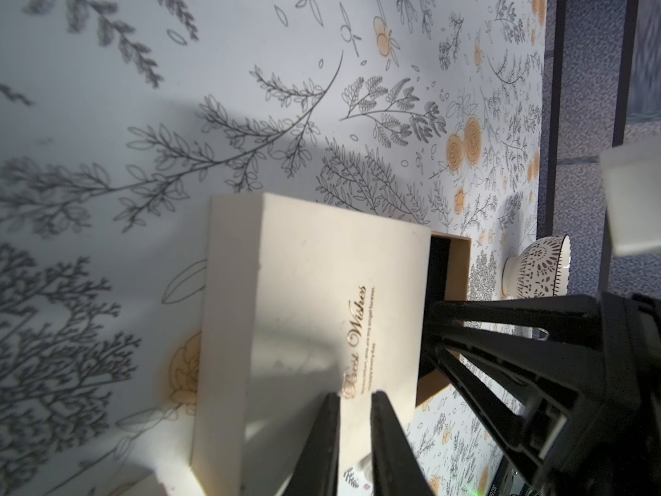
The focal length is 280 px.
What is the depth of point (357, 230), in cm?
9.4
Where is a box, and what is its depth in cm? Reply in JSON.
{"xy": [318, 273], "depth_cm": 8.3}
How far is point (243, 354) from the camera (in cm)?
7.4
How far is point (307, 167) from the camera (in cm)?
12.3
